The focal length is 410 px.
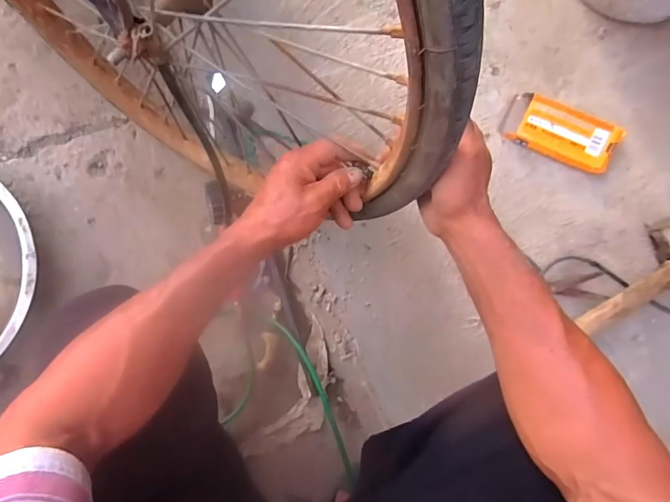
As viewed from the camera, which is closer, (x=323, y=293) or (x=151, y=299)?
(x=151, y=299)

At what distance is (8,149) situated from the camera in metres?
0.69

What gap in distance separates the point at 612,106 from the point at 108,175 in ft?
2.85

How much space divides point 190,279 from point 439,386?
1.710 feet

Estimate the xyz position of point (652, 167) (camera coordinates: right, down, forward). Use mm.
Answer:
(514, -136, 688)

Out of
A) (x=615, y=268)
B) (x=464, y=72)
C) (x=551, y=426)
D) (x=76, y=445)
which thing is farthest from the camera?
(x=615, y=268)

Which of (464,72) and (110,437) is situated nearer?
(464,72)

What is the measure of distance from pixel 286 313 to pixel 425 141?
0.47 meters

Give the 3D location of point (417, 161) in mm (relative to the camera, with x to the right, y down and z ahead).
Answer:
(65, -72, 330)

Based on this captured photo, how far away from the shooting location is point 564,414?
0.33 metres

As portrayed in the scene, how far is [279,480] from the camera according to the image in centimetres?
68.6

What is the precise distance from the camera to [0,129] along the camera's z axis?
0.69m

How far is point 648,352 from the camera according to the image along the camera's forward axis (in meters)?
0.68

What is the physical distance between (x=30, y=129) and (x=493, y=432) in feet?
2.78

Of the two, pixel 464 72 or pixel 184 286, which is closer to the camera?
pixel 464 72

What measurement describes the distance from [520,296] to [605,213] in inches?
17.85

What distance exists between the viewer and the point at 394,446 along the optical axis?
0.49m

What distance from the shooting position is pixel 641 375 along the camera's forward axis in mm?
689

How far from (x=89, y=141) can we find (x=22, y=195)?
0.14 meters

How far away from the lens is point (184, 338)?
35.9 cm

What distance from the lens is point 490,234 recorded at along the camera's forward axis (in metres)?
0.35

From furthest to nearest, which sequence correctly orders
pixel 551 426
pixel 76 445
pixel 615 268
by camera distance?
pixel 615 268
pixel 551 426
pixel 76 445

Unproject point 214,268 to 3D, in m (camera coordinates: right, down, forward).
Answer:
(-0.109, 0.016, 0.363)
